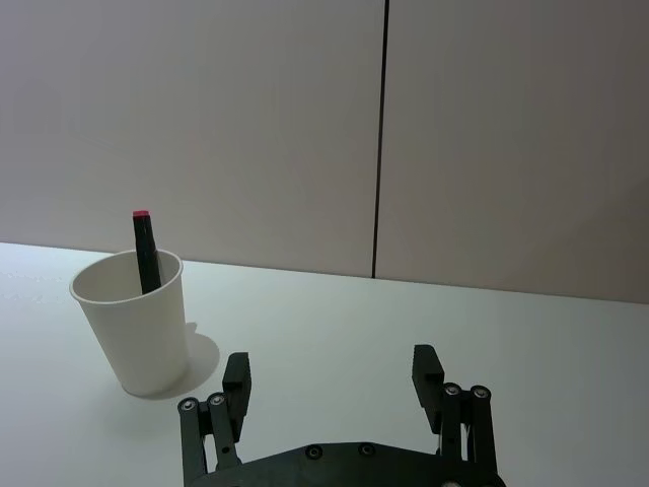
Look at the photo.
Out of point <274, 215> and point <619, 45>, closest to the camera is point <619, 45>.
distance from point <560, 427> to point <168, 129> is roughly 53 centimeters
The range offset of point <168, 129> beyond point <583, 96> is 11 centimeters.
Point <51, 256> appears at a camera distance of 60 centimeters.
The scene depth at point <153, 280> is 37 centimeters.
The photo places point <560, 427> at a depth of 35 centimeters.
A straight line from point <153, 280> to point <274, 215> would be 20 centimeters long.
